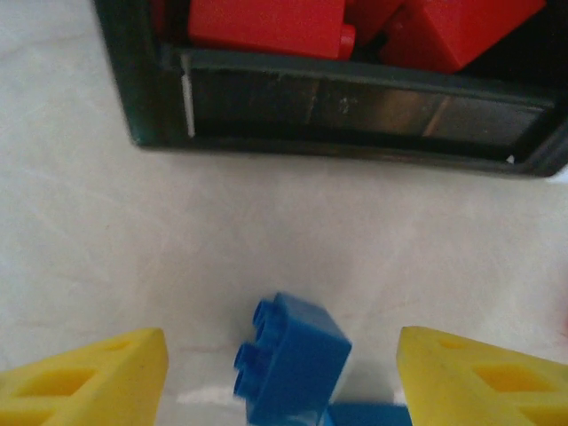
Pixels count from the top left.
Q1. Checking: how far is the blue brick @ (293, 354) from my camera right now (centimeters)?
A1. From the lens, the blue brick @ (293, 354) is about 9.4 centimeters away.

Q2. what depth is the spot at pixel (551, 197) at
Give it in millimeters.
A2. Looking through the camera, the spot at pixel (551, 197) is about 136 millimeters away.

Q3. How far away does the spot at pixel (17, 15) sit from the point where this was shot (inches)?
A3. The estimated depth of the spot at pixel (17, 15) from the camera is 4.3 inches.

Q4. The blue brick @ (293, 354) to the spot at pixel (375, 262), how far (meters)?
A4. distance from the blue brick @ (293, 354) to the spot at pixel (375, 262) is roughly 0.051 meters

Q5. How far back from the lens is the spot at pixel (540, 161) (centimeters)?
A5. The spot at pixel (540, 161) sits 9.3 centimeters from the camera.

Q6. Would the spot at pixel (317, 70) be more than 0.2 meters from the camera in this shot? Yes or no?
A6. no

